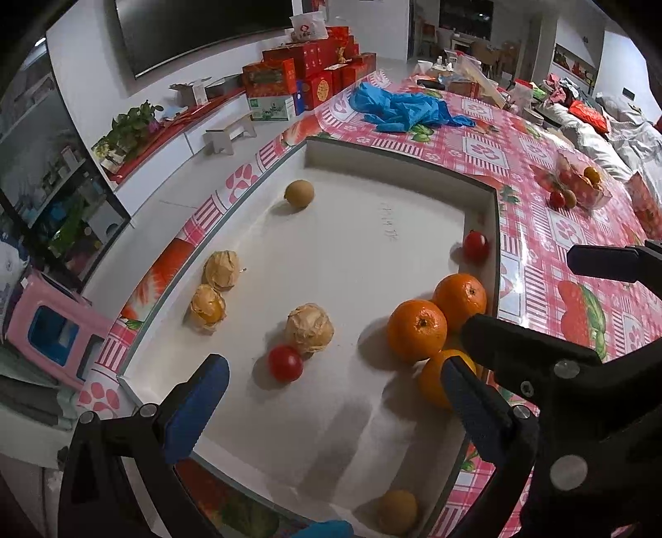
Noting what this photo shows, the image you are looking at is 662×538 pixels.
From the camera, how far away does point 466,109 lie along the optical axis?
40.8 cm

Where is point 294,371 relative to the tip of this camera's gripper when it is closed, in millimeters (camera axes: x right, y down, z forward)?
(-22, 17, 11)

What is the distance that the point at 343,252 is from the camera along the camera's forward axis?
20.4 cm

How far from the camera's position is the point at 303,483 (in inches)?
4.65

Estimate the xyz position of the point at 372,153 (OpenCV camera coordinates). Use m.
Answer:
(0.040, -0.133, 0.236)

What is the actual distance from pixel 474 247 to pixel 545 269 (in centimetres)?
9.9

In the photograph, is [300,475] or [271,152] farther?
[271,152]

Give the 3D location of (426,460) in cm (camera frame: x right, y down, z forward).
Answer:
(5.7, 10.9, 12.1)

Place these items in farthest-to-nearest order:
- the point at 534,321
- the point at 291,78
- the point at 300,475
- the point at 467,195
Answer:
the point at 291,78, the point at 467,195, the point at 534,321, the point at 300,475

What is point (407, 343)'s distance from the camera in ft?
0.451

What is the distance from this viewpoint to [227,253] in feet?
0.584

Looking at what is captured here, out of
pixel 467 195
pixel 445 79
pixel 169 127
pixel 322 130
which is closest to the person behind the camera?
pixel 467 195

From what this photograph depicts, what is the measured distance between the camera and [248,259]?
20.4 cm

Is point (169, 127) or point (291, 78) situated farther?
point (291, 78)

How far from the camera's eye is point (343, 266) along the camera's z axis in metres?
0.197

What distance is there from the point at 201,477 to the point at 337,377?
11.6 centimetres

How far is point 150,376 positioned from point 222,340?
68 millimetres

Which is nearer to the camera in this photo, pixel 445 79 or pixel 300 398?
pixel 300 398

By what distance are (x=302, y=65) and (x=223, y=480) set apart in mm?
2094

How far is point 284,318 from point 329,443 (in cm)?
8.9

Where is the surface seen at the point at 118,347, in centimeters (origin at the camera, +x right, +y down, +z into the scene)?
(-16.5, 5.0, 14.0)

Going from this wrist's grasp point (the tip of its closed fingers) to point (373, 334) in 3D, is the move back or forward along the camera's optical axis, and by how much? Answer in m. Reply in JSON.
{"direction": "forward", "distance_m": 0.037}

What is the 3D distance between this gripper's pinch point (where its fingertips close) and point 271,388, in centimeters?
5.5

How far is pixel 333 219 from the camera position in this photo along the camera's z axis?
0.223 meters

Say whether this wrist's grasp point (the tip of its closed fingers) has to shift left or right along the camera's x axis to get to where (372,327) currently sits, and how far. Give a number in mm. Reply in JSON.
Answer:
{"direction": "right", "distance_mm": 27}

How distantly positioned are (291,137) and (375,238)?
6.85 inches

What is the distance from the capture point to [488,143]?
322mm
